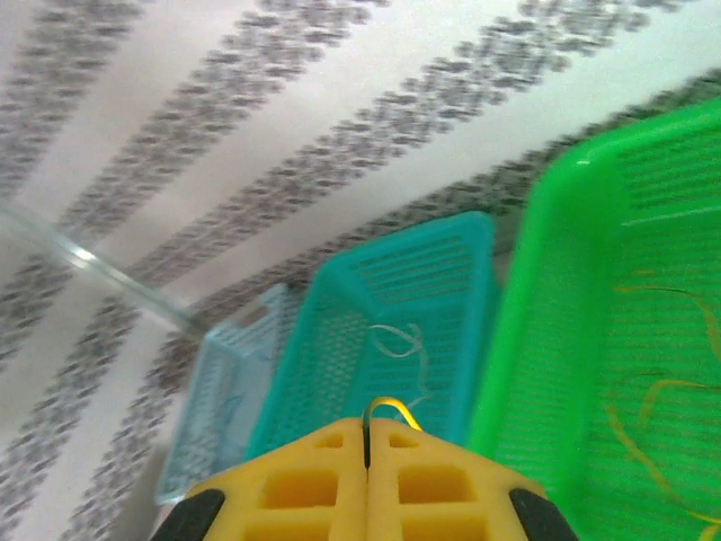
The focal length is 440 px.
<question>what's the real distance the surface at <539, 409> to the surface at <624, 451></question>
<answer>67 mm</answer>
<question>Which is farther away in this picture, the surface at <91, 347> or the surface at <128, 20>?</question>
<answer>the surface at <91, 347></answer>
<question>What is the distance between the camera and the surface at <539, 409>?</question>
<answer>347 mm</answer>
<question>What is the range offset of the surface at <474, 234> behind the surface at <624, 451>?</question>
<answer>127 mm</answer>
